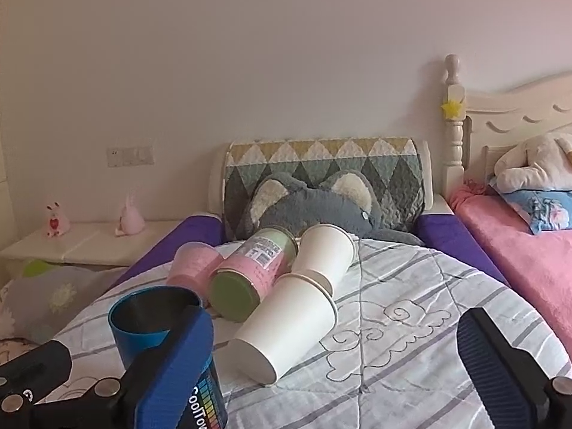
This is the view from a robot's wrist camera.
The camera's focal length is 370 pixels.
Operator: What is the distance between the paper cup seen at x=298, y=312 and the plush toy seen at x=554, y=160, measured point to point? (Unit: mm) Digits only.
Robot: 1111
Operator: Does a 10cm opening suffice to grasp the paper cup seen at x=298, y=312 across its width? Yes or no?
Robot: Yes
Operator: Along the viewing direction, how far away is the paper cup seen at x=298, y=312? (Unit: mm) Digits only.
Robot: 311
